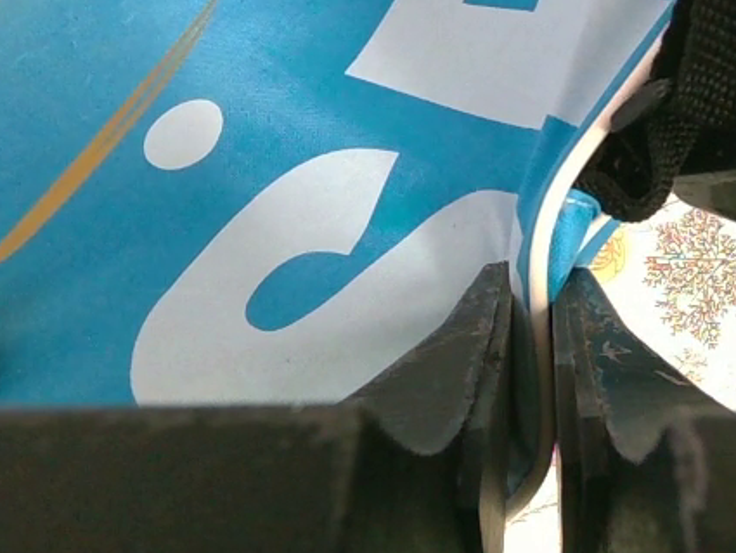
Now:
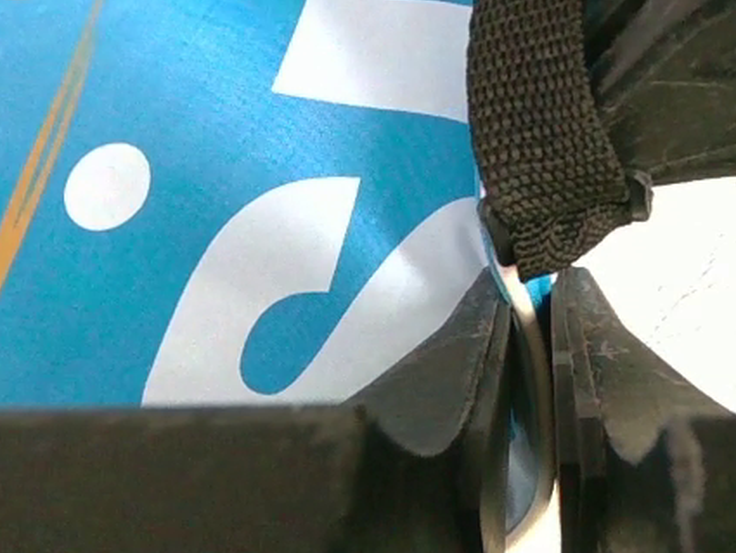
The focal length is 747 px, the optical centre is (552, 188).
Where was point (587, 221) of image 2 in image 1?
moved
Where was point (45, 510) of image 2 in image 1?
on the gripper
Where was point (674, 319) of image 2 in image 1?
hidden
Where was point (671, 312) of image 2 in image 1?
hidden
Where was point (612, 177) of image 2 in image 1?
moved
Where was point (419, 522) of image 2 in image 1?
on the gripper
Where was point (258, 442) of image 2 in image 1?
on the gripper
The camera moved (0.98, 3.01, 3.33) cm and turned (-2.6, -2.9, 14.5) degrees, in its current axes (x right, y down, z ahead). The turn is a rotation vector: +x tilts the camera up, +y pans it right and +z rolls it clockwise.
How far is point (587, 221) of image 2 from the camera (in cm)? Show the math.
In image 1: it moved, so can't triangulate
Depth by eye ≈ 10.4 cm
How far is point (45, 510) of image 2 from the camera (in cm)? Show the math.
In image 1: it moves with the camera, so can't triangulate
Depth by eye ≈ 3.1 cm
